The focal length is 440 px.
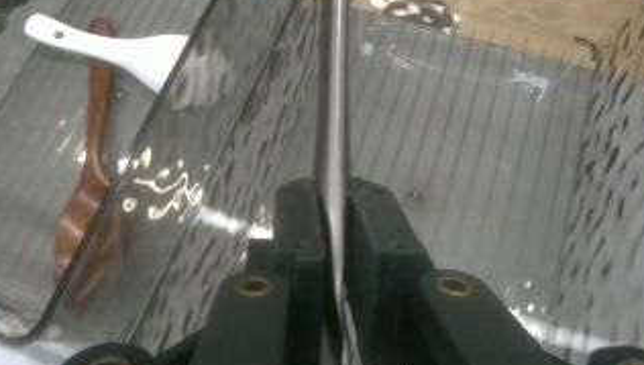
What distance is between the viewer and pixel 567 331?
19.4 cm

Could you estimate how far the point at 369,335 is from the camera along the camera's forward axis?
7.7 cm

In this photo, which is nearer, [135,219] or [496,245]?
[135,219]

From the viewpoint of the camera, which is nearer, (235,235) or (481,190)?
(235,235)

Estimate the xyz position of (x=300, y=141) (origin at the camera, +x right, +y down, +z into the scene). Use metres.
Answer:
(-0.012, -0.023, 0.248)

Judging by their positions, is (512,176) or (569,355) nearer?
(569,355)

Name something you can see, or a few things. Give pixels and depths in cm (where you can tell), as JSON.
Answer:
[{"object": "brown wooden spoon", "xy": [92, 192]}, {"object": "white spoon", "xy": [135, 47], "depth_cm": 25.3}, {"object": "thin metal utensil", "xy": [331, 62]}]

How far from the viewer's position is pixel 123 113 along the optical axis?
25.9cm

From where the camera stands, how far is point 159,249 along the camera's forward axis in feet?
0.694

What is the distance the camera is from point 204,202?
6.49 inches

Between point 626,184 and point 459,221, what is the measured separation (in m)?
0.072

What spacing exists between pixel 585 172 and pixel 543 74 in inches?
2.56

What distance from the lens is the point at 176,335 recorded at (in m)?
0.169

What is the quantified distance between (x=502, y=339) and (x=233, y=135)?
134mm

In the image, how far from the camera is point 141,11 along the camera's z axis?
0.285 metres

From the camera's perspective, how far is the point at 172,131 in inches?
7.42

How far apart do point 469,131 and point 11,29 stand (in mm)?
280

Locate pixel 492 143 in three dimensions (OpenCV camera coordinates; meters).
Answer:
(0.091, -0.021, 0.245)
